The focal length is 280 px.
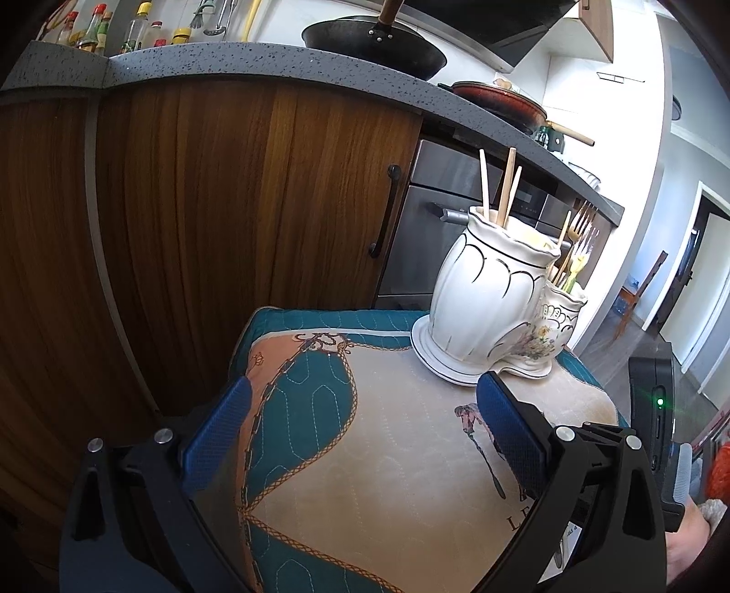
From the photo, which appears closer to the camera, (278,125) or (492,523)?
(492,523)

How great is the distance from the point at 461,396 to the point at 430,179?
33.3 centimetres

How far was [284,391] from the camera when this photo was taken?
20.3cm

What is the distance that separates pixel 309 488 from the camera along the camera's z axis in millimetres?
145

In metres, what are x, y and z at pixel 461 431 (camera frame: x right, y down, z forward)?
(0.084, 0.111, 0.207)

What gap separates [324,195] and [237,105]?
0.580 feet

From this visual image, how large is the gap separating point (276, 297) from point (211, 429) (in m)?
0.381

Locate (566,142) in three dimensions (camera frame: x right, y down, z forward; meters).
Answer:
(0.962, -0.736, 0.893)

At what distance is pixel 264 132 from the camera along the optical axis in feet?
0.953

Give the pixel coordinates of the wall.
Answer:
(607, 151)

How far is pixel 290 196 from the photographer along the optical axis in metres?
0.356

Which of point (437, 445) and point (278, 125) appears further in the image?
point (278, 125)

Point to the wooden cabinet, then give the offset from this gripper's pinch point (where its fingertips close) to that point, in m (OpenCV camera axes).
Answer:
[183,205], offset (-0.234, -0.158, 0.171)

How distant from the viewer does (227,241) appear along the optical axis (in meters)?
0.357

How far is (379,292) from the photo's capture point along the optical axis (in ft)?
1.694

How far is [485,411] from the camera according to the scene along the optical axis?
102mm

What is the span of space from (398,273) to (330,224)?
0.167 metres

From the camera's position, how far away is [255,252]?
1.257ft

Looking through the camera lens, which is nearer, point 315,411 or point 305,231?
point 315,411
